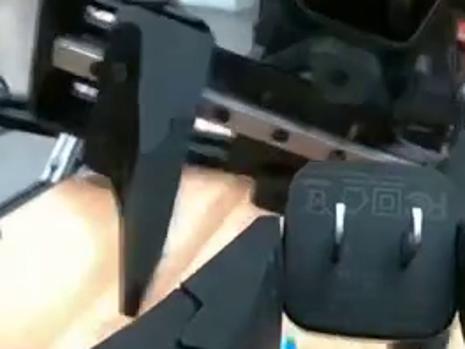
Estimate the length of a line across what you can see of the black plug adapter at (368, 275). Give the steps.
True size ~ 3.1 cm
Edges: (367, 337), (372, 161)
Size in the image = sqrt((372 - 367)**2 + (337 - 161)**2) = 176 px
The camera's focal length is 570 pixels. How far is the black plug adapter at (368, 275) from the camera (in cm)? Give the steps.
Depth = focal length * true size / size in the image = 570 * 3.1 / 176 = 10.0 cm
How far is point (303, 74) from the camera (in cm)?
19.4
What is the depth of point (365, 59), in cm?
19.3
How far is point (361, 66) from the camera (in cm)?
19.2
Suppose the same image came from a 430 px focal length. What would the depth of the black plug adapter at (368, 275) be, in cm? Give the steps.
Depth = focal length * true size / size in the image = 430 * 3.1 / 176 = 7.6 cm
